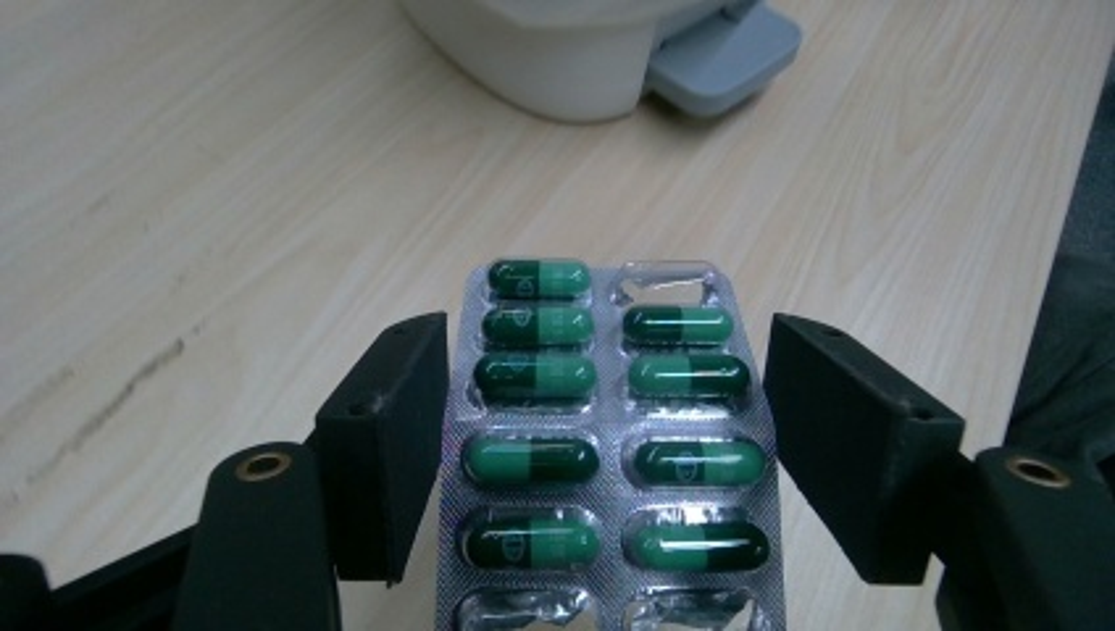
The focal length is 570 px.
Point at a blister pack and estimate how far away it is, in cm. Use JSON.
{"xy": [608, 466], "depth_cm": 8.7}
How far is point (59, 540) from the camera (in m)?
0.176
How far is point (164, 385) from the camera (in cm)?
19.9
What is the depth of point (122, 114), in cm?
26.0
